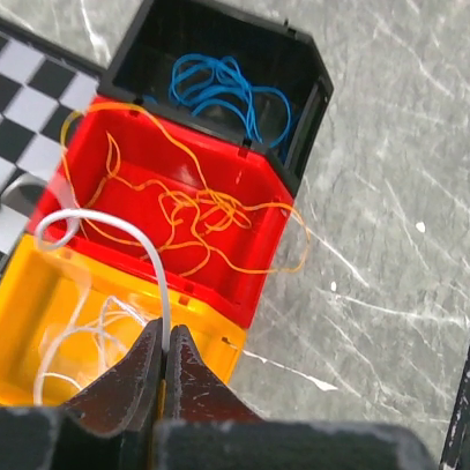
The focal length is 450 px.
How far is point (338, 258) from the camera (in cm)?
41.3
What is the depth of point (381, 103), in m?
0.45
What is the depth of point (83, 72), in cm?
41.4
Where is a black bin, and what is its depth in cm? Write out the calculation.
Location: (276, 57)
Edges: (131, 25), (319, 124)
Size in pixels = sqrt((319 - 131)^2 + (124 - 25)^2) = 212 px
Physical size ≈ 18.0 cm
Depth = focal length * physical size / size in pixels = 450 * 18.0 / 212 = 38.2 cm
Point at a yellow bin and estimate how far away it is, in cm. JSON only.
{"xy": [43, 285], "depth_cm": 36.6}
